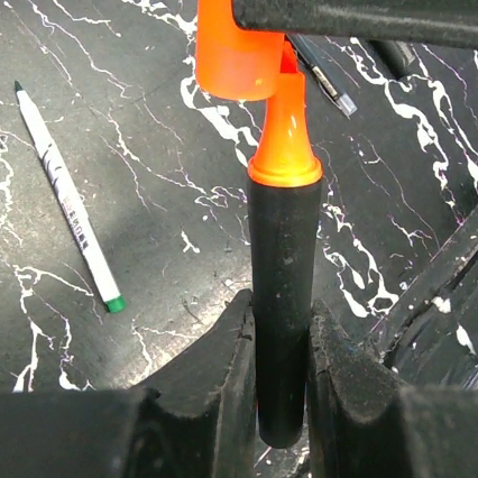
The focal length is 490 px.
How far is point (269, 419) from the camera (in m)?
0.127
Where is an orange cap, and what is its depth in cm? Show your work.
Location: (237, 54)
Edges: (197, 33), (282, 37)
Apparent size = √((282 − 197)² + (37 − 33)²) = 85 px
True size ≈ 1.5 cm
Depth = focal length × true size ÷ apparent size = 490 × 1.5 ÷ 85 = 8.6 cm
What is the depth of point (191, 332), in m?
0.290
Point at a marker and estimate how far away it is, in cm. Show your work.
Location: (65, 190)
Edges: (17, 82), (118, 310)
Apparent size = √((118 − 17)² + (310 − 82)²) = 249 px
True size ≈ 13.5 cm
Depth = focal length × true size ÷ apparent size = 490 × 13.5 ÷ 249 = 26.6 cm
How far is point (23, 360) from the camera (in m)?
0.247
